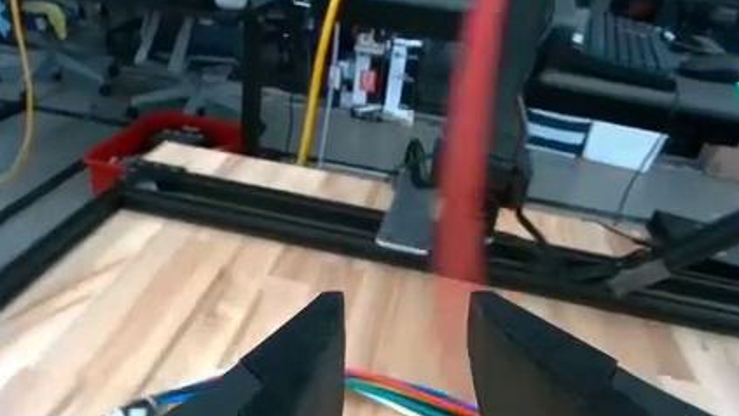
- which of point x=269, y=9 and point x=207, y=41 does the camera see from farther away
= point x=207, y=41
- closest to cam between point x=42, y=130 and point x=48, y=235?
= point x=48, y=235
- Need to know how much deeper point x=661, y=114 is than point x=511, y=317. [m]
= 0.76
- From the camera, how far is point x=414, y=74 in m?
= 3.55
